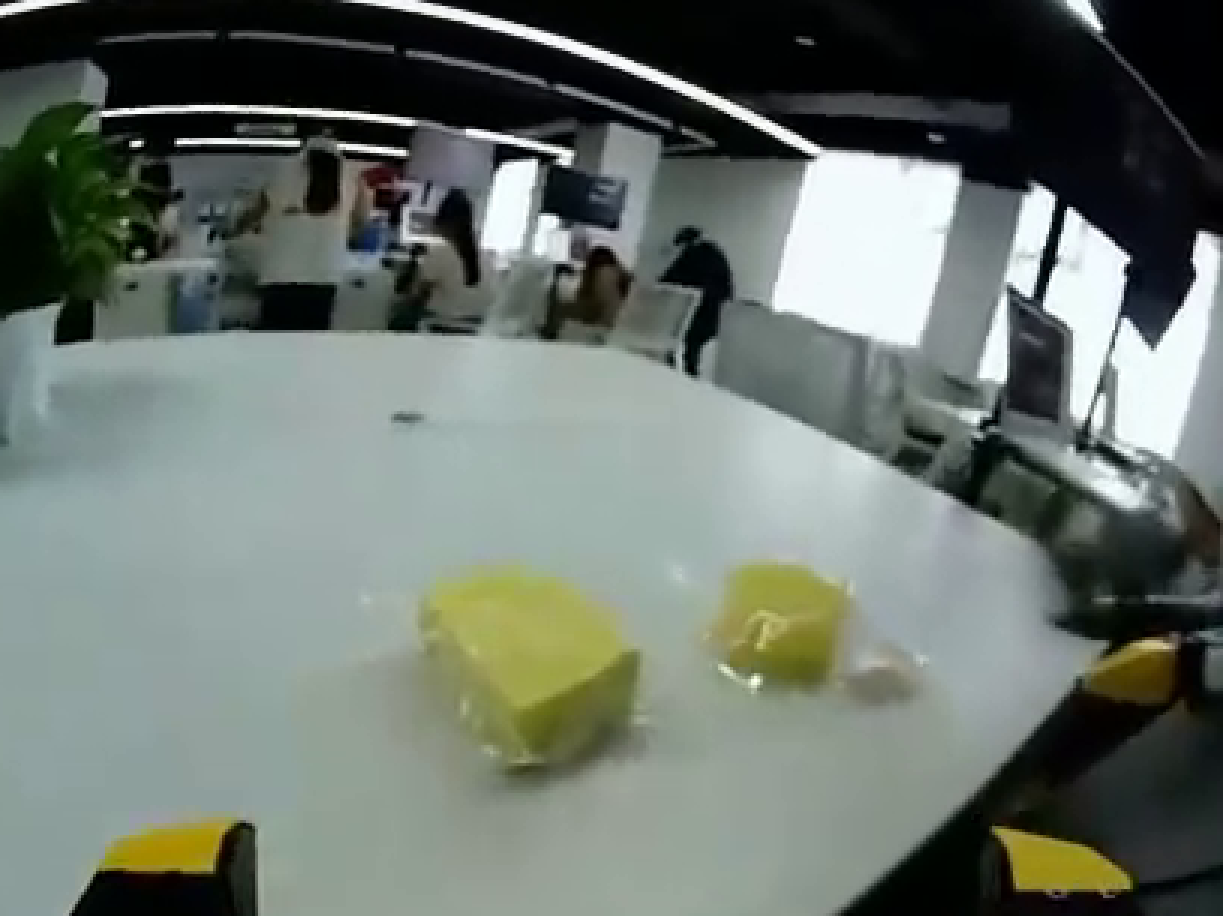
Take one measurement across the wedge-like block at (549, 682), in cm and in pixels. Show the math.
True size ≈ 10.0 cm
Opposite edges: (479, 570), (591, 749)
Apparent size = √((591 - 479)² + (749 - 570)²) = 211 px
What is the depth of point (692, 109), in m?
4.81
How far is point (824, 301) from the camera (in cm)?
510.2
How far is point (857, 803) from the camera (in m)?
0.27
